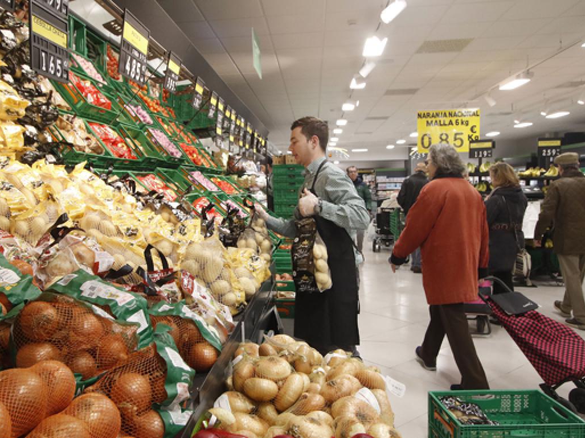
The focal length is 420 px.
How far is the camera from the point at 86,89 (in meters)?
2.91

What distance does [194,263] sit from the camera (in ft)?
5.69

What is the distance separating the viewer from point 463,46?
8081mm

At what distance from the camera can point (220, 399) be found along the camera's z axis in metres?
1.20

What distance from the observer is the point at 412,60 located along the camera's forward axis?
8772 mm

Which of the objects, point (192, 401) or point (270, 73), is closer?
point (192, 401)

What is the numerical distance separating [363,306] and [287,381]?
14.5 ft

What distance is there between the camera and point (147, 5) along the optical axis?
280cm

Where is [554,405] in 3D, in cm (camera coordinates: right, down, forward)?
(121, 87, 203)

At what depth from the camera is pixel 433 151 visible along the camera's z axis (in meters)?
3.17

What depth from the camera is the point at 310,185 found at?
2599 millimetres

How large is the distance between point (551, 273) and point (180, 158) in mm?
6186

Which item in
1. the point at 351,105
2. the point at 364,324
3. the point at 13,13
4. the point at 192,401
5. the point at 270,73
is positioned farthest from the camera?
the point at 351,105

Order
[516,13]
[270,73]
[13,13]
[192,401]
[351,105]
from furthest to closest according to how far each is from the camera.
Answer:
1. [351,105]
2. [270,73]
3. [516,13]
4. [13,13]
5. [192,401]

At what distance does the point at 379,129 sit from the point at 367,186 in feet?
34.0

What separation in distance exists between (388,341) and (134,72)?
3387 millimetres

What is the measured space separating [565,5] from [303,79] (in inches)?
208

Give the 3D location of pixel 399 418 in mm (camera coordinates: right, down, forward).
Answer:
(707, 1325, 2833)

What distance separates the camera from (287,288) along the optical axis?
332 cm

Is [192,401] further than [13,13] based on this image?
No

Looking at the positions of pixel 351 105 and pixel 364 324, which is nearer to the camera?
pixel 364 324

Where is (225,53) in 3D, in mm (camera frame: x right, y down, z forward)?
(-1271, -3140, 7899)

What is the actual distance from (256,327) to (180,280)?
696mm
